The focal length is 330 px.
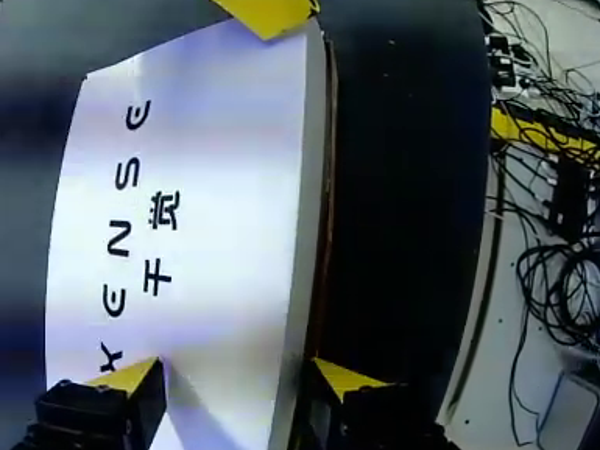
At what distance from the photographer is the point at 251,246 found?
9.6 centimetres

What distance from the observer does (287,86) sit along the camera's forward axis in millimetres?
98

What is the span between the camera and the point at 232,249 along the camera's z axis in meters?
0.10

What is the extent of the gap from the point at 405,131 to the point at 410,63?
42 millimetres

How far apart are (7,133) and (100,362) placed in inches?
10.96

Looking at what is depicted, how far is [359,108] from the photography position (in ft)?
0.52

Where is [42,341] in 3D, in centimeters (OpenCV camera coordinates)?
(-19.0, 8.9, 18.1)

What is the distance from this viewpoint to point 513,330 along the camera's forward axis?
2.276 ft

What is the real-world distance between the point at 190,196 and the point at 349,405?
0.266 feet

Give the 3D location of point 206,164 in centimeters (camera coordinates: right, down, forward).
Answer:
(-3.0, -2.0, 10.4)

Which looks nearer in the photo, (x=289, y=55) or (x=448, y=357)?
(x=289, y=55)

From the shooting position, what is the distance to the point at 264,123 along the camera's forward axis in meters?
0.10

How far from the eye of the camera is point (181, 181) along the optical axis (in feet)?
0.35

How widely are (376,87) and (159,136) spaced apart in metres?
0.11

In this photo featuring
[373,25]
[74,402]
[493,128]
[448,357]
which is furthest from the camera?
[493,128]

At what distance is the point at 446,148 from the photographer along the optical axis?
0.487 feet

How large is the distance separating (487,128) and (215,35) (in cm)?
13.6

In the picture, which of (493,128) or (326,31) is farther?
(493,128)

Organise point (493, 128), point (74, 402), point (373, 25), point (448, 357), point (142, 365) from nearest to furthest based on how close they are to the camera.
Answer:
point (74, 402), point (142, 365), point (448, 357), point (373, 25), point (493, 128)

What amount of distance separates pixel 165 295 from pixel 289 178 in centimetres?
5.7

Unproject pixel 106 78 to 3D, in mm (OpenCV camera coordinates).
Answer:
(-96, -79, 138)

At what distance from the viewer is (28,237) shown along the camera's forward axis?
0.636 ft

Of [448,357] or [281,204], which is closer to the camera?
[281,204]
